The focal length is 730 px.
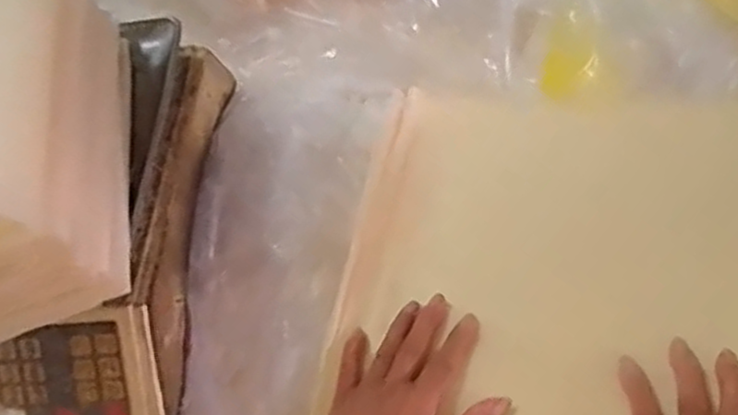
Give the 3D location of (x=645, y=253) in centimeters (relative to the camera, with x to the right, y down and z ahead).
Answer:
(22.0, 3.6, 55.2)

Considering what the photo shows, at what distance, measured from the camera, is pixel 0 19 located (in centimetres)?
46.8

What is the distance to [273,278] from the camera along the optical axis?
572mm

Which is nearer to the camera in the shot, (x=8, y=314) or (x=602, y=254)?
(x=8, y=314)

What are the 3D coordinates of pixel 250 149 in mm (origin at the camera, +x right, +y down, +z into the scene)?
(-93, -45, 624)

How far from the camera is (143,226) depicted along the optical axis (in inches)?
20.84

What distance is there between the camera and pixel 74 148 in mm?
451

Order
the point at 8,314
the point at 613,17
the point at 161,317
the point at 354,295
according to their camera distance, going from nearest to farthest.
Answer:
the point at 8,314
the point at 161,317
the point at 354,295
the point at 613,17

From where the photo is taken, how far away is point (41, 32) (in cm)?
46.4

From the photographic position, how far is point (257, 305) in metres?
0.564

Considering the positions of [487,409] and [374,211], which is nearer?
[487,409]

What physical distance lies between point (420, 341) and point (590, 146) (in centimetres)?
23.1

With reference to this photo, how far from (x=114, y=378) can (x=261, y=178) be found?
196 mm

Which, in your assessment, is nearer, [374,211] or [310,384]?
[310,384]

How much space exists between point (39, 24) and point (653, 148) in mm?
447

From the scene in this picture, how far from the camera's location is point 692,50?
0.599m

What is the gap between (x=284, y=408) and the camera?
0.513 meters

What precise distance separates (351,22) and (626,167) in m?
0.287

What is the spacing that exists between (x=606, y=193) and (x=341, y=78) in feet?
0.848

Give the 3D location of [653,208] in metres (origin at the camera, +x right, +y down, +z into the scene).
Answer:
(0.231, 0.001, 0.565)

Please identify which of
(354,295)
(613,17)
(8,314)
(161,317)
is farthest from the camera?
(613,17)

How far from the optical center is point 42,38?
1.514 feet

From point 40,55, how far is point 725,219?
18.72 inches
